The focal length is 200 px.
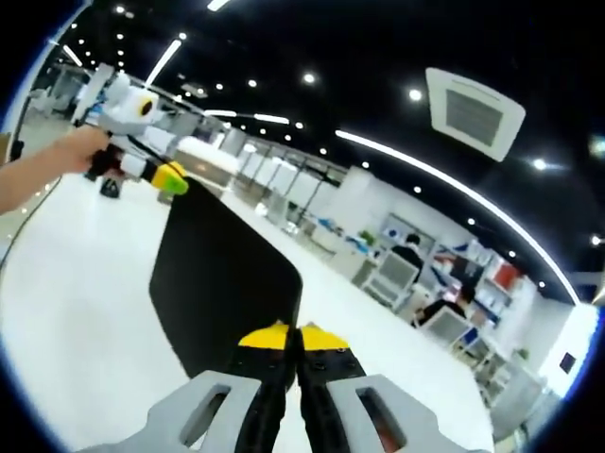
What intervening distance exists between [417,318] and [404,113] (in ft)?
8.850

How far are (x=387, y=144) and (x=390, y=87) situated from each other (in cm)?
168.7

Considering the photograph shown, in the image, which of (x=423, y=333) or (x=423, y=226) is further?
(x=423, y=226)

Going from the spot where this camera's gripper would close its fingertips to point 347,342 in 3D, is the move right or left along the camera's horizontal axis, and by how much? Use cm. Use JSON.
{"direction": "right", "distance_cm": 11.2}

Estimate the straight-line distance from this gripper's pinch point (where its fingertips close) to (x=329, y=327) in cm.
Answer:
39.7

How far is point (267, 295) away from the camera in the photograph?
13.4 centimetres

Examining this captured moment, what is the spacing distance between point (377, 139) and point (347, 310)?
12.557 ft

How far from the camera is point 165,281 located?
22.4 cm

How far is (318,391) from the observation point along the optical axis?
58 millimetres

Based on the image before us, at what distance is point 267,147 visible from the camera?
18.389 ft

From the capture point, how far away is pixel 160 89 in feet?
13.231

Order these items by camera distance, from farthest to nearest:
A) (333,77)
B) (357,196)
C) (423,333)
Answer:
(357,196), (333,77), (423,333)

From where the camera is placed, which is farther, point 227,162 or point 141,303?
point 227,162

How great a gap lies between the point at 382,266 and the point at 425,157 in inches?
94.38

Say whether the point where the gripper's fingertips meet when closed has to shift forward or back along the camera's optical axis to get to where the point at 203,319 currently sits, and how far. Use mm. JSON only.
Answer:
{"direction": "forward", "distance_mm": 36}

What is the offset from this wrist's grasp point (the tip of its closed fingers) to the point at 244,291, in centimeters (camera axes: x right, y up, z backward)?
(-5.3, 1.1, -1.8)

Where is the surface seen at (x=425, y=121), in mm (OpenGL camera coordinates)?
(1805, 1593, -2072)

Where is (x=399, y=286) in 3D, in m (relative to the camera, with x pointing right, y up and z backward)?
(1.132, -0.590, -1.986)

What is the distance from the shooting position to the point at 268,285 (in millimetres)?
136

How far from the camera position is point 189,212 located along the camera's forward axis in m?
0.219

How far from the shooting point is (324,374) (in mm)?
66

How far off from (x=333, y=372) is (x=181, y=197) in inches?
10.37

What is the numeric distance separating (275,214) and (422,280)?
11.920ft

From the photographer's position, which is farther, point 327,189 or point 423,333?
point 327,189

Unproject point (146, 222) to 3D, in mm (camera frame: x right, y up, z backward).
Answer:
(-413, 32, -435)

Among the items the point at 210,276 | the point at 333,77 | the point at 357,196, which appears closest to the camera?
the point at 210,276

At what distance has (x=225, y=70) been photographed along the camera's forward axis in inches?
119.74
